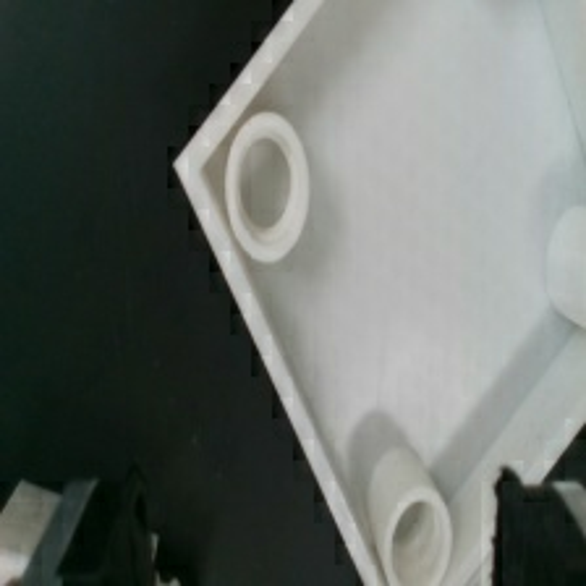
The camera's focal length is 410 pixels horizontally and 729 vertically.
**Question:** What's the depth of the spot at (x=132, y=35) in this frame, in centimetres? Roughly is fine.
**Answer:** Approximately 17 centimetres.

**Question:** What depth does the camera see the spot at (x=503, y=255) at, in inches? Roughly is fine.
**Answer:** Maybe 8 inches.

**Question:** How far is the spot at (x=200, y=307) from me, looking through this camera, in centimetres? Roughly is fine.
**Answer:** Close to 19 centimetres.

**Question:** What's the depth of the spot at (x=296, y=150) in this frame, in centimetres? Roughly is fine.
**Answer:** Close to 16 centimetres.

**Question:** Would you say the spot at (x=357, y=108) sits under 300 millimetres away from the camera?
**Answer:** yes

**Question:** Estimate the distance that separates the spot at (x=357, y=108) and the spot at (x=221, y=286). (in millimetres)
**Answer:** About 77 millimetres.

